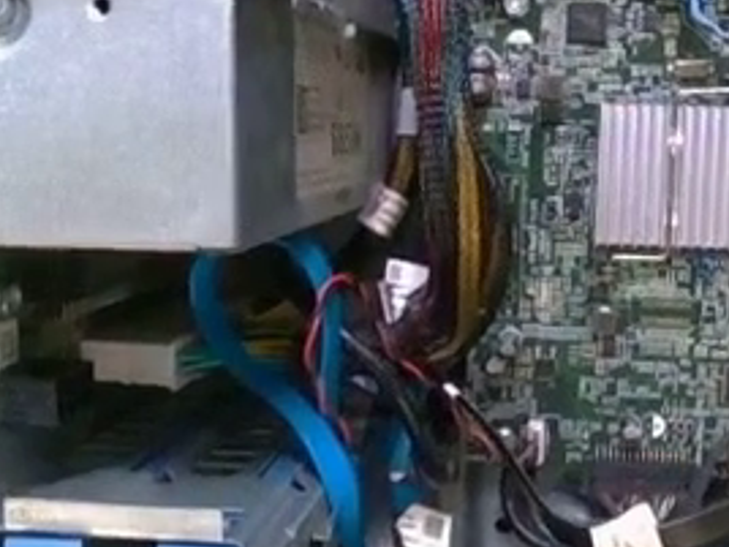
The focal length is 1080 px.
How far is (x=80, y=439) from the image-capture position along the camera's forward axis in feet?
0.838

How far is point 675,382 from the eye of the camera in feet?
1.039

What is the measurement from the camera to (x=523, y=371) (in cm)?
32.5

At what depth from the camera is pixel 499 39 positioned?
312mm

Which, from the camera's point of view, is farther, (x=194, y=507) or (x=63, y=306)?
(x=63, y=306)

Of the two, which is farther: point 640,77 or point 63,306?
point 640,77

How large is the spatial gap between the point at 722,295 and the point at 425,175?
0.112 meters

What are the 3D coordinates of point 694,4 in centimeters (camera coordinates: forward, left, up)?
(28.7, -9.0, 7.3)

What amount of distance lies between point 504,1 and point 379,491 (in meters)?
0.148

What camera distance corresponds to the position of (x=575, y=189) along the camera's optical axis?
31.4 centimetres

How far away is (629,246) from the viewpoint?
313mm

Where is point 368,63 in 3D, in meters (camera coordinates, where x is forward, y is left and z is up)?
(0.293, -0.002, 0.056)

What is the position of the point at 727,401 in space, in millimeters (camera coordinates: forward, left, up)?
(315, -110, -38)

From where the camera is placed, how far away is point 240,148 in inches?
7.30

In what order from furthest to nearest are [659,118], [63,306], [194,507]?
[659,118], [63,306], [194,507]

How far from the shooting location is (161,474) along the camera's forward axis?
0.231 meters

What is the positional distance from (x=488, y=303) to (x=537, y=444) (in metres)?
0.078

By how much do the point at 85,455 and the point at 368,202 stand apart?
11.1 cm

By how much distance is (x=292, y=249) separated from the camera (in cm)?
24.3

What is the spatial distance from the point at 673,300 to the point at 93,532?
0.182m

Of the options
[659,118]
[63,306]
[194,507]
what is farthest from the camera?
[659,118]

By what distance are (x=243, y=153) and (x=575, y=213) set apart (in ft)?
0.499
